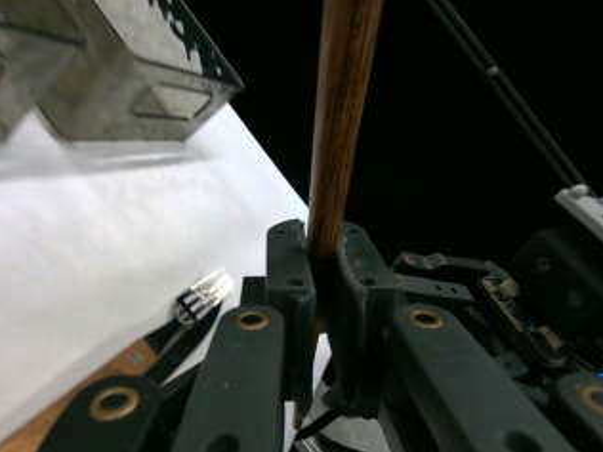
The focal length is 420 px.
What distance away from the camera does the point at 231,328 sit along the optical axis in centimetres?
6.8

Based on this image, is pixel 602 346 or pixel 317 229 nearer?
pixel 317 229

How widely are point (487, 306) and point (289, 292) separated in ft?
0.510

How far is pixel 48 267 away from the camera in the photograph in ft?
0.645

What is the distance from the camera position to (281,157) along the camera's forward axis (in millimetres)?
1200

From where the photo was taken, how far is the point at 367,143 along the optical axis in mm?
1132

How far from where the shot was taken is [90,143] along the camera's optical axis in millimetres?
275

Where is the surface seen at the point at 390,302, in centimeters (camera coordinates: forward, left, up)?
(7.8, -1.6, -1.4)

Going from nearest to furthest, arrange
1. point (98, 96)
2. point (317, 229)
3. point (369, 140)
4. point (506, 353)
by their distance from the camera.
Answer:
point (317, 229) < point (506, 353) < point (98, 96) < point (369, 140)

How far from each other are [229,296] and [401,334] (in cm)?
24.6

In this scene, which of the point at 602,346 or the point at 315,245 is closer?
the point at 315,245

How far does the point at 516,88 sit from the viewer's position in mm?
1012

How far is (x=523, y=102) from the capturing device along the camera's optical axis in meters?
1.011

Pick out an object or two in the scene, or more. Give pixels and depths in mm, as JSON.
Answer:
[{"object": "chopstick", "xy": [338, 119], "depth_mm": 72}]

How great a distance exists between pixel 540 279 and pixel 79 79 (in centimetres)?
27.0

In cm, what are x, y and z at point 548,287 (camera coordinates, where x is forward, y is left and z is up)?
(19.6, -11.3, -2.8)

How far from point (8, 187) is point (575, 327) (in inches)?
10.90

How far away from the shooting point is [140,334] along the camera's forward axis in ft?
0.714
